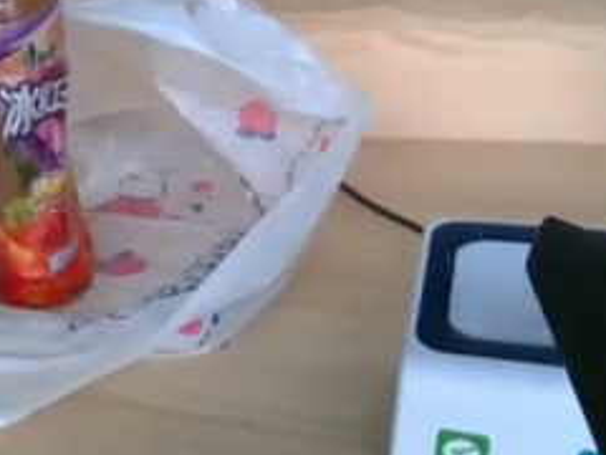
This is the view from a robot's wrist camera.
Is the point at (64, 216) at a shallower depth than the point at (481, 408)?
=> No
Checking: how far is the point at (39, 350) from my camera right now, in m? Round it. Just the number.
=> 0.40
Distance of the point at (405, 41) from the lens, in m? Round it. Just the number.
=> 0.67
